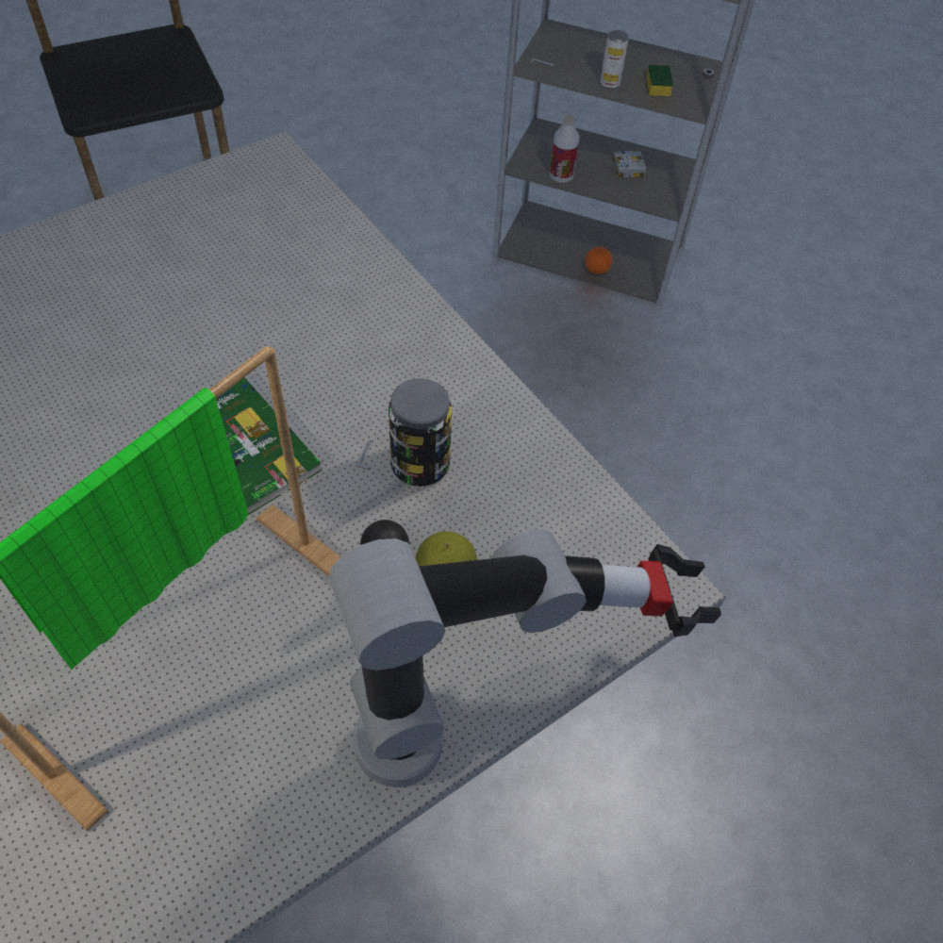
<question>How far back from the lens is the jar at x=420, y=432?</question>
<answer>1.29 meters</answer>
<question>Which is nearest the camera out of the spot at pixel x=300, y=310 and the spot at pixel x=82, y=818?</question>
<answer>the spot at pixel x=82, y=818</answer>
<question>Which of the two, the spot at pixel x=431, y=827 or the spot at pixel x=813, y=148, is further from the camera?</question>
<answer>the spot at pixel x=813, y=148</answer>
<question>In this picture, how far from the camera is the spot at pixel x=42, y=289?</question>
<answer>1.59 meters</answer>
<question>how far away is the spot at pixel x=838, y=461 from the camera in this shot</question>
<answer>2.60 meters</answer>
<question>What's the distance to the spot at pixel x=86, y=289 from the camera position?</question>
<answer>1.60 meters</answer>
